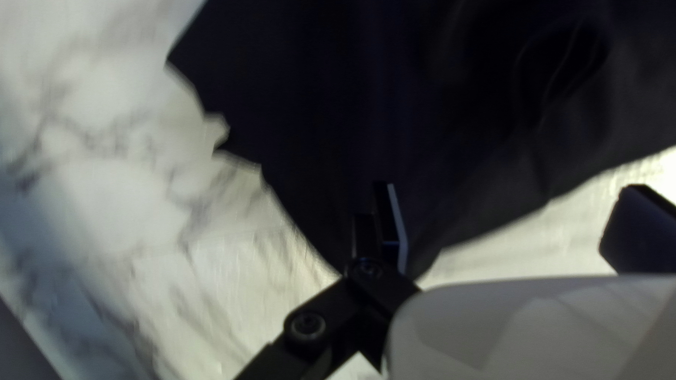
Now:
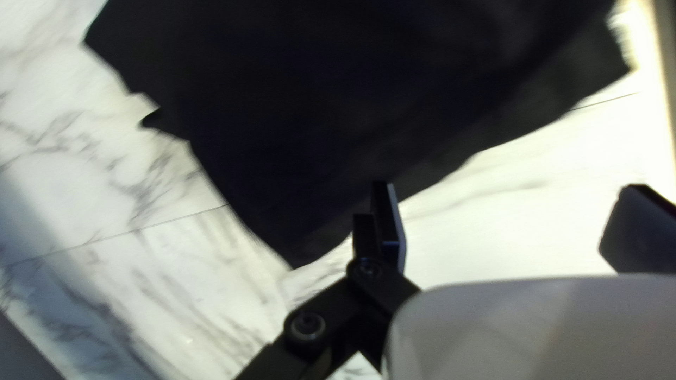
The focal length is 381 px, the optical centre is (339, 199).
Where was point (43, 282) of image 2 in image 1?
[70, 291]
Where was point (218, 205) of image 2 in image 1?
[281, 229]
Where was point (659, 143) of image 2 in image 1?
out of view
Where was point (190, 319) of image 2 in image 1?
[226, 346]
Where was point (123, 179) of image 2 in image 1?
[181, 191]
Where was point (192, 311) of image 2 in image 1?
[230, 338]
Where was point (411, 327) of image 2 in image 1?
on the gripper
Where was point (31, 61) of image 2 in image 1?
[104, 61]
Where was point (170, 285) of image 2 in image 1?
[211, 308]
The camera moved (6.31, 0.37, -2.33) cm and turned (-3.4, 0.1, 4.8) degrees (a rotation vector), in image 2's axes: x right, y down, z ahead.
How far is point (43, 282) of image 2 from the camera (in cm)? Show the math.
Match in image 1: (70, 291)
Lens distortion: small
Corrected for the turn = (70, 291) rotated by (3.4, -0.1, -4.8) degrees = (80, 289)
Shift in x = 80 − 43 = 37 px
Pixels from centre = 80 − 339 = -259 px
Depth = (focal length × move right − pixels from centre × move ahead) / shift = (381 × 6.31 − (-259) × (-2.33)) / 37 = (2404.11 − 603.47) / 37 = 1800.64 / 37 = 48.7 cm
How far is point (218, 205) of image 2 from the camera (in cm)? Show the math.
Match in image 1: (281, 229)
Lens distortion: small
Corrected for the turn = (281, 229) rotated by (3.4, -0.1, -4.8) degrees = (282, 211)
Shift in x = 282 − 218 = 64 px
Pixels from centre = 282 − 339 = -57 px
Depth = (focal length × move right − pixels from centre × move ahead) / shift = (381 × 6.31 − (-57) × (-2.33)) / 64 = (2404.11 − 132.81) / 64 = 2271.3 / 64 = 35.5 cm
